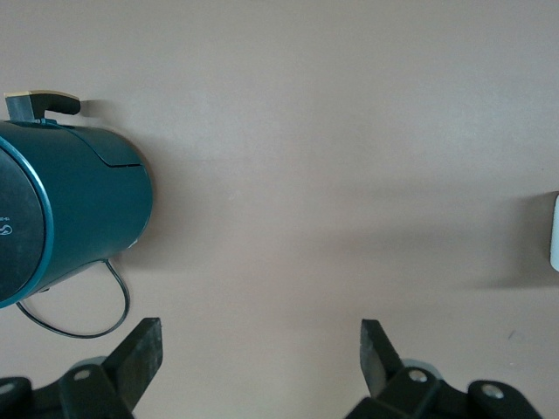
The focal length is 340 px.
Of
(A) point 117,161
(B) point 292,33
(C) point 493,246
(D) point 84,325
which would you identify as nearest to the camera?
(A) point 117,161

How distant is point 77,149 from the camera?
1.449 ft

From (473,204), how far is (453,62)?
23.9 centimetres

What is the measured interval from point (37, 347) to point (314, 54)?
0.76 m

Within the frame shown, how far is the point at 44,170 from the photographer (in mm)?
369

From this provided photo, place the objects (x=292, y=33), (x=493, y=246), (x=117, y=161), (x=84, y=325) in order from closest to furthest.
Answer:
(x=117, y=161) → (x=292, y=33) → (x=493, y=246) → (x=84, y=325)

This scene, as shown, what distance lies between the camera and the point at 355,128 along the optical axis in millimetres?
570

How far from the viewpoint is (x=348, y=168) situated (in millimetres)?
581

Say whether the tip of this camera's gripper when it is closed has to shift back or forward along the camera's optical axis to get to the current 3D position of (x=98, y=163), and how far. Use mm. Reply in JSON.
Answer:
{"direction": "forward", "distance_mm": 301}

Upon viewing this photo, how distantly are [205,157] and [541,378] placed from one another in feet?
2.42

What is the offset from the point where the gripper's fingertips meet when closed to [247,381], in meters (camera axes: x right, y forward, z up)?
(-0.057, 0.491, -0.265)

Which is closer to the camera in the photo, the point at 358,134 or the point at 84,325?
the point at 358,134

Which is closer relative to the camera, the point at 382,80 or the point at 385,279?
the point at 382,80

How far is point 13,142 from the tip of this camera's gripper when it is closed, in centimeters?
36.0

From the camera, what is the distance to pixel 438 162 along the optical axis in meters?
0.57

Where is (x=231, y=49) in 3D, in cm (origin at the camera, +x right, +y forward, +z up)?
(-8.3, 55.8, 27.2)

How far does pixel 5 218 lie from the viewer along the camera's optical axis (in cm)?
35.6

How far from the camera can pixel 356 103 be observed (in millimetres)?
563

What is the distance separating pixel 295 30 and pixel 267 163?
0.727ft

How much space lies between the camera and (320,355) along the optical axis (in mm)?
639

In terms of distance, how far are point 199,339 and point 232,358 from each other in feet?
0.24

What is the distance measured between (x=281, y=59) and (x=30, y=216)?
0.42 m

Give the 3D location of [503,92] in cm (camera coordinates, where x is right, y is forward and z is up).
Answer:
(36.3, 55.0, 19.7)

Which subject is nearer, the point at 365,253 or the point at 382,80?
the point at 382,80

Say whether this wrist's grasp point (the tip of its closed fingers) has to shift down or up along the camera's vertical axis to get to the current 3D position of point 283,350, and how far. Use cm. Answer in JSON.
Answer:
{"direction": "down", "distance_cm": 19.9}

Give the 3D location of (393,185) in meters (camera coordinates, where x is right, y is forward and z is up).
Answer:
(0.192, 0.582, 0.048)

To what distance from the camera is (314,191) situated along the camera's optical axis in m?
0.59
